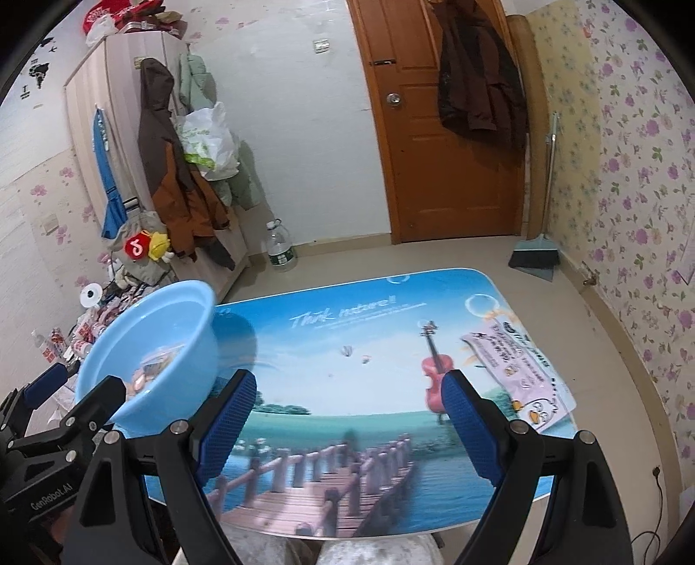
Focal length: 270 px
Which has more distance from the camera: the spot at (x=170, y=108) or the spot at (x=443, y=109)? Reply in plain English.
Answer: Farther: the spot at (x=443, y=109)
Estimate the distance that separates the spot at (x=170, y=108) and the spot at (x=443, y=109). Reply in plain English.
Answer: Just about 1360 millimetres.
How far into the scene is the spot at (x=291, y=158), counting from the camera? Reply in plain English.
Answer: Depth: 1392 millimetres.
